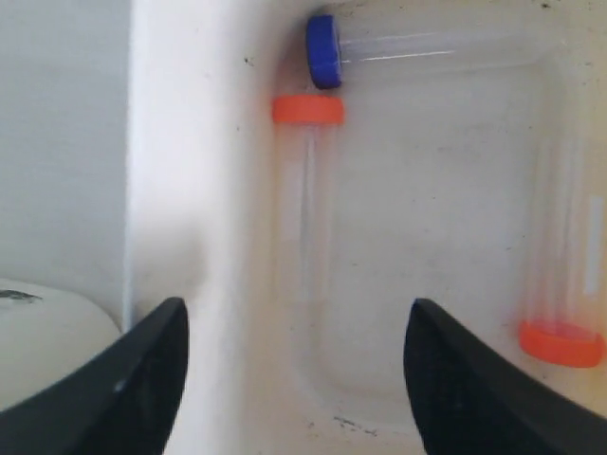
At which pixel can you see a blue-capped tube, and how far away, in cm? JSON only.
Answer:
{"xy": [408, 45], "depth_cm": 23.7}

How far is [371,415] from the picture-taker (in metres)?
0.251

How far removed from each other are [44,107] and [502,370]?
280 millimetres

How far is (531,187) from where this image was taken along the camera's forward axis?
0.757 ft

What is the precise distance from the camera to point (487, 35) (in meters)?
0.230

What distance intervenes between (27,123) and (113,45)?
0.071 metres

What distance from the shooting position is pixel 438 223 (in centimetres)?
24.0

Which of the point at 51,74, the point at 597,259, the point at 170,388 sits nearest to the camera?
the point at 170,388

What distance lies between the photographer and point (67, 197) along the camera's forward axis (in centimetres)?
27.6

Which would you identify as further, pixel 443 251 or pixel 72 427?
pixel 443 251

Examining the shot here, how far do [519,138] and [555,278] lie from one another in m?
0.070

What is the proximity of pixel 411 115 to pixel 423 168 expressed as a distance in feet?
0.091

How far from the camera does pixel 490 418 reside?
75 millimetres

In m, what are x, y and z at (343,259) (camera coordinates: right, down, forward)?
(0.022, 0.027, 0.249)

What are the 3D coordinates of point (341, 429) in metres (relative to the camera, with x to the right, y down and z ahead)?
(0.021, 0.119, 0.252)

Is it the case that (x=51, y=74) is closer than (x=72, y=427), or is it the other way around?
(x=72, y=427)

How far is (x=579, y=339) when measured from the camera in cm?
22.4

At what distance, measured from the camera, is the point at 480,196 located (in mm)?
235
